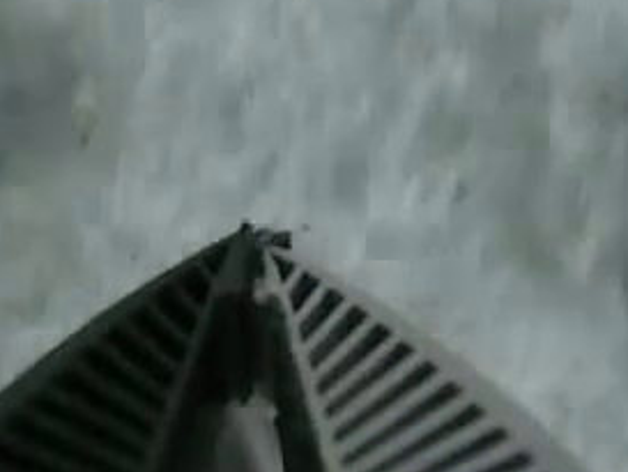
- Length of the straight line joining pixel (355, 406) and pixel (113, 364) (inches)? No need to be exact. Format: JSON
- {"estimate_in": 1}
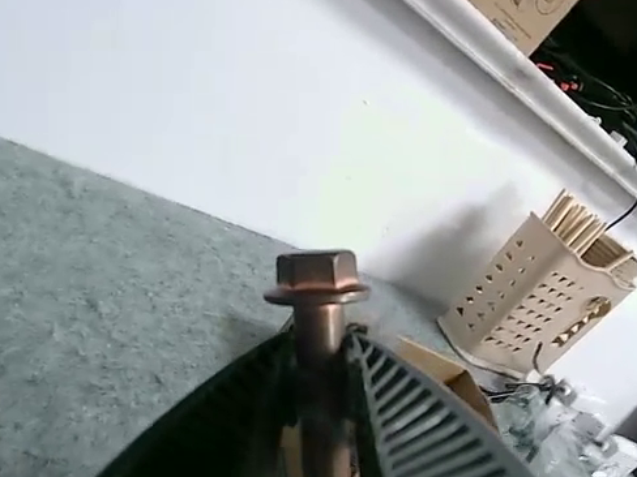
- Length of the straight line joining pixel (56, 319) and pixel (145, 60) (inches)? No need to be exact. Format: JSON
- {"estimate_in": 8}
